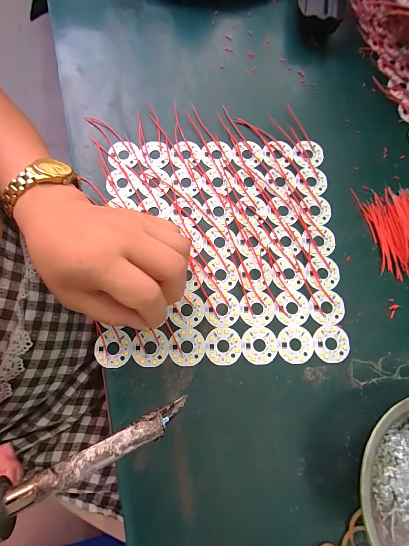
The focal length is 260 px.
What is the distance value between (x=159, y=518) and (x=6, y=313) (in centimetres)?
22.3

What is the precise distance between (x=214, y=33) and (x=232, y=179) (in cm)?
18.0

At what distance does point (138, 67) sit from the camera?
284mm

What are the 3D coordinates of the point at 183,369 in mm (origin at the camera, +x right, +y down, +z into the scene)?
(-18, 80, 217)

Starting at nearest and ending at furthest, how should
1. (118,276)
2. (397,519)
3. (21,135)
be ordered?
(118,276) < (397,519) < (21,135)

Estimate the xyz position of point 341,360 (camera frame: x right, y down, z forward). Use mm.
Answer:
(116, 74, 220)

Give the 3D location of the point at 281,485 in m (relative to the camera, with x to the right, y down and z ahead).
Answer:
(0.059, 0.163, 0.200)

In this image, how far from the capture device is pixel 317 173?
0.844 feet

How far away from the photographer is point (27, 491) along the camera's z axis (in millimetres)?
133

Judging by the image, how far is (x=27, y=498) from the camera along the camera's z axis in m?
0.132

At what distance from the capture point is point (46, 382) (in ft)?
0.936

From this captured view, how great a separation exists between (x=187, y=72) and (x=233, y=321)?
0.886 feet

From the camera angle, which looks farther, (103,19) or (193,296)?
(103,19)

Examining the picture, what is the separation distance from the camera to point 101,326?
0.221 m

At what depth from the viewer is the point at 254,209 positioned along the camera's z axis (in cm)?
24.9

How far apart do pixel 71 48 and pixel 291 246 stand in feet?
1.071

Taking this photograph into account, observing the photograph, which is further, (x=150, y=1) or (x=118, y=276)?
(x=150, y=1)

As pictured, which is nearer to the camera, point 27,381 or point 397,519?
point 397,519

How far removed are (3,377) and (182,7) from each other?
17.42 inches

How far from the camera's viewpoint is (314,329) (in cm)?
22.5

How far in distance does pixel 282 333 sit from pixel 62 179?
0.219 m

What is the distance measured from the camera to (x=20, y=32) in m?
0.499

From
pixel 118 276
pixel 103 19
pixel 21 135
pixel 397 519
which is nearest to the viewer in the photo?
pixel 118 276
